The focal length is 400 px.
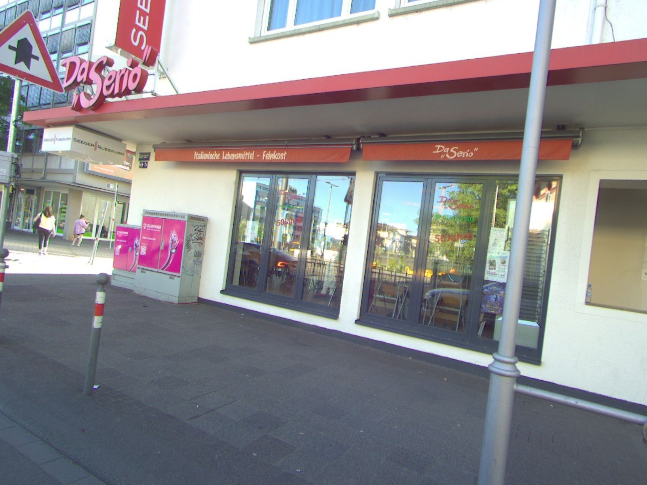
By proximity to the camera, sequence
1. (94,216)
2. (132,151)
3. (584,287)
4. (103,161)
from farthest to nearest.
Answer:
(94,216) → (132,151) → (103,161) → (584,287)

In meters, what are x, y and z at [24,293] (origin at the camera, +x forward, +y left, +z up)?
(7.36, 5.38, -0.88)

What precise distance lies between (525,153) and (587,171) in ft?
11.7

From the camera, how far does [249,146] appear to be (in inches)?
288

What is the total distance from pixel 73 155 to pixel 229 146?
4071mm

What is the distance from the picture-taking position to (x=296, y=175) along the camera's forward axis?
24.0ft

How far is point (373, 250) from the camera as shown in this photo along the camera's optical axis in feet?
21.0

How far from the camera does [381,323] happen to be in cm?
622

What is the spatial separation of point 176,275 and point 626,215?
801cm

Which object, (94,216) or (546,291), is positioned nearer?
(546,291)

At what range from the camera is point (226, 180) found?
8.17 meters

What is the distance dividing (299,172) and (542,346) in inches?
185

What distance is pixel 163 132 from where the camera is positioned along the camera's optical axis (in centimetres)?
822

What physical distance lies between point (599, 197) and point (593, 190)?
0.12 meters

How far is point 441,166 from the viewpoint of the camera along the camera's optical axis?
588cm

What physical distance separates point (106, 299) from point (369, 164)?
5.46 metres

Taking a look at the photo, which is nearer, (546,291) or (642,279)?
(546,291)

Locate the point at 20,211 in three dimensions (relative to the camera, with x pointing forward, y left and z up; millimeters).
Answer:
(29081, 21448, 2069)

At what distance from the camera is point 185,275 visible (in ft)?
26.0

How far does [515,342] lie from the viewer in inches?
208

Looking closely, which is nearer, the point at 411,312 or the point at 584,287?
the point at 584,287

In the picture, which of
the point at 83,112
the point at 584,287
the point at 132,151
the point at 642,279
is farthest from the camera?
the point at 132,151

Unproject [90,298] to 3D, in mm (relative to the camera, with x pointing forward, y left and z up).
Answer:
(7593, 4351, -1011)
